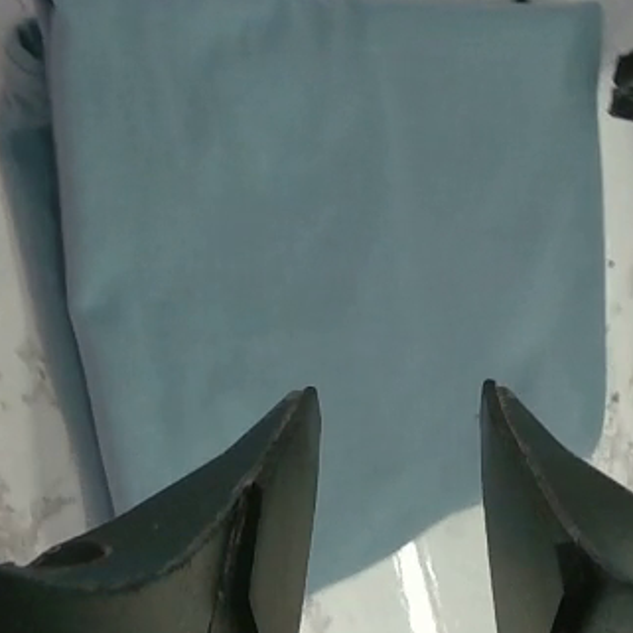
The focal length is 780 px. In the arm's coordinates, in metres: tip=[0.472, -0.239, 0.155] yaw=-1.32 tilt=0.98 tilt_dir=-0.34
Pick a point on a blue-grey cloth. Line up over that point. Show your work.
Blue-grey cloth: at (281, 190)
Going straight down, the gripper lands at: (153, 330)
Gap right in the picture ≈ 0.048 m
Gap up in the picture ≈ 0.043 m
Picture right, in the arm's axes = (cos(yaw), sin(yaw)) = (cos(-1.32), sin(-1.32)) = (0.248, -0.969)
Picture up, in the arm's axes = (-sin(yaw), cos(yaw)) = (0.969, 0.248)
Move = gap right * picture right + gap up * picture up = 0.048 * (0.248, -0.969) + 0.043 * (0.969, 0.248) = (0.054, -0.036) m
New position = tip + move = (0.472, -0.239) + (0.054, -0.036) = (0.526, -0.275) m
Distance to move = sqrt(0.054^2 + (-0.036)^2) = 0.065 m
Lined up to begin with (within 0.02 m)? 0.065 >= 0.02, so no
